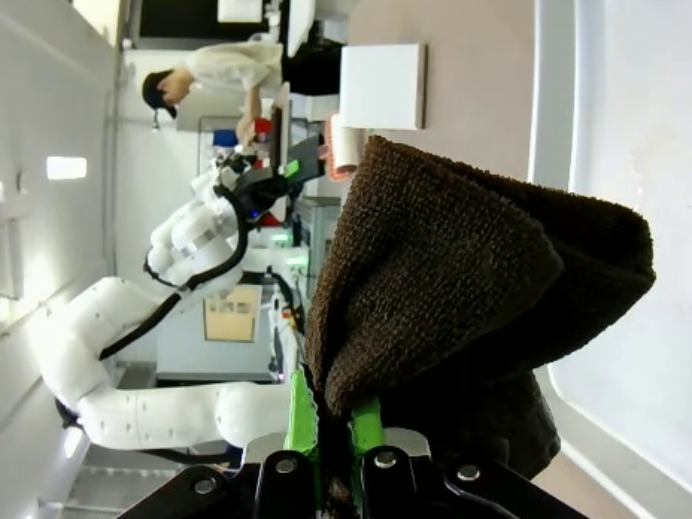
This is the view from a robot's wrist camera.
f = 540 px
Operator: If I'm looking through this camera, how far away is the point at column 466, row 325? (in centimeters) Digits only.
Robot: 11.5
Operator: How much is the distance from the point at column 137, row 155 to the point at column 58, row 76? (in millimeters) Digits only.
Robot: 1717
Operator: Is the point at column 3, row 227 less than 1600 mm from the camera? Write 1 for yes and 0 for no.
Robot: 0
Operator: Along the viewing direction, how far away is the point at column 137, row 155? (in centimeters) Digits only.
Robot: 541.8
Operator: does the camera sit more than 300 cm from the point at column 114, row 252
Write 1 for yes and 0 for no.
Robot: 1
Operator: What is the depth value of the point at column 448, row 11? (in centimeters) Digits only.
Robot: 56.2
